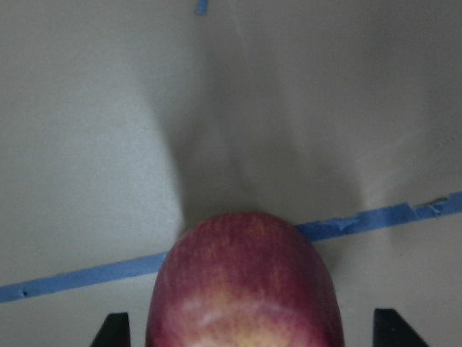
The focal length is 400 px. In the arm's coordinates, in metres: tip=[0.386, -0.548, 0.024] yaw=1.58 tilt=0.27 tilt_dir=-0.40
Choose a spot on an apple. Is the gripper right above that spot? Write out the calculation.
Apple: pixel (243, 309)
Spot straight below the gripper: (251, 277)
Offset right in the picture: about 0.000 m
Offset up in the picture: about 0.030 m (measured in the arm's xy plane; from this camera angle, the point appears below the landing spot)
Picture right, in the arm's axes = (cos(yaw), sin(yaw)) = (cos(1.58), sin(1.58)) = (-0.009, 1.000)
Picture up, in the arm's axes = (-sin(yaw), cos(yaw)) = (-1.000, -0.009)
Move = offset right * picture right + offset up * picture up = 0.000 * (-0.009, 1.000) + 0.030 * (-1.000, -0.009) = (-0.030, 0.000) m
Target = tip + move = (0.386, -0.548) + (-0.030, 0.000) = (0.356, -0.548) m
Distance to move = sqrt((-0.030)^2 + 0.000^2) = 0.030 m
Lined up (within 0.02 m)? 0.030 >= 0.02, so no
